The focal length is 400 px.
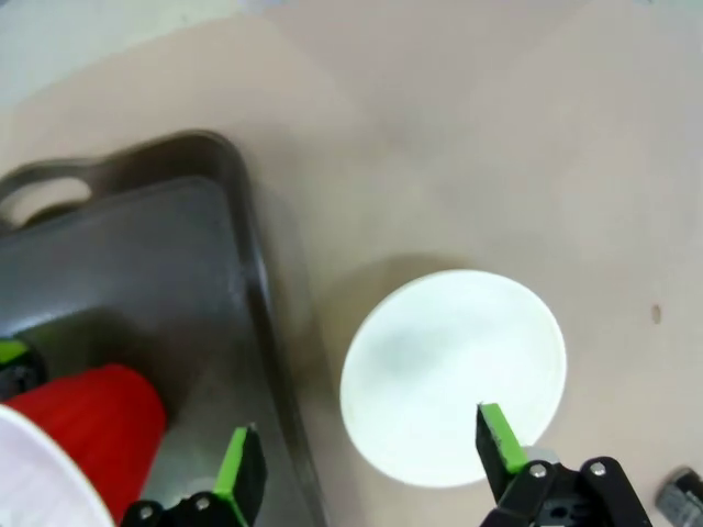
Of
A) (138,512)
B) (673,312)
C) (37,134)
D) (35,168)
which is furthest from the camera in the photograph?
(673,312)

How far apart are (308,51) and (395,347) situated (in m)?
0.175

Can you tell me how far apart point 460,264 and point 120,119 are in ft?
0.723

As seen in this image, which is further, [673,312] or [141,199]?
[673,312]

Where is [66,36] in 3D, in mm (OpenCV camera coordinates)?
(-198, -162, 191)

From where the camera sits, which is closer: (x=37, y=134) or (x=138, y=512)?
(x=138, y=512)

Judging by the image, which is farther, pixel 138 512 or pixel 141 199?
pixel 141 199

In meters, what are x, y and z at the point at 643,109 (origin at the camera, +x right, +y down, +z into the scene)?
(0.205, -0.113, 0.210)

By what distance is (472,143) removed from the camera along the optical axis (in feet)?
0.692

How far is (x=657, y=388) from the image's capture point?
23.5cm

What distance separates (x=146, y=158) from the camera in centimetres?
18.5

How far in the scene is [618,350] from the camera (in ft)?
0.752

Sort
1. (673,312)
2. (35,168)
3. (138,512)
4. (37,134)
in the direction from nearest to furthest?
(138,512) < (35,168) < (37,134) < (673,312)

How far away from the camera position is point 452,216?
0.215 m

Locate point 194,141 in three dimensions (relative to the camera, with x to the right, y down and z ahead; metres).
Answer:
(-0.078, -0.065, 0.183)

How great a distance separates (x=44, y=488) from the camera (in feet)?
0.374

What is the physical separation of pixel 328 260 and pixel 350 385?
0.235 feet

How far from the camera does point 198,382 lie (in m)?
0.219

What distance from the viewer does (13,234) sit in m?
0.202

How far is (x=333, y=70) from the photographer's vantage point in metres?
0.204

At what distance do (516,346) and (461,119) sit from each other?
0.128 metres

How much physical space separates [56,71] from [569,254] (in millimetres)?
359

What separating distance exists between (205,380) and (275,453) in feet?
0.206
